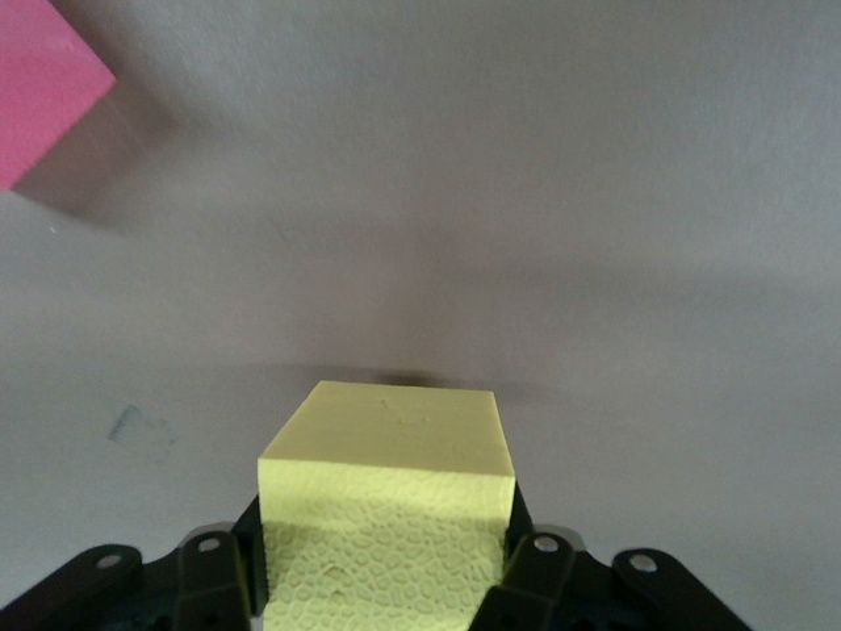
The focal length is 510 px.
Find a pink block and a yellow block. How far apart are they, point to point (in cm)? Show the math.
Pink block: at (54, 78), depth ≈ 15.7 cm
Yellow block: at (386, 480), depth ≈ 11.7 cm
Offset across the image ≈ 15.5 cm
Depth offset = 15.7 - 11.7 = 4.0 cm
Total distance = sqrt(offset across the image^2 + depth offset^2) = sqrt(15.5^2 + 4.0^2) = 16.0 cm
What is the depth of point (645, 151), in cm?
18.0
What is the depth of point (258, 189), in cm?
18.3
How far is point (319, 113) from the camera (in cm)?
17.6
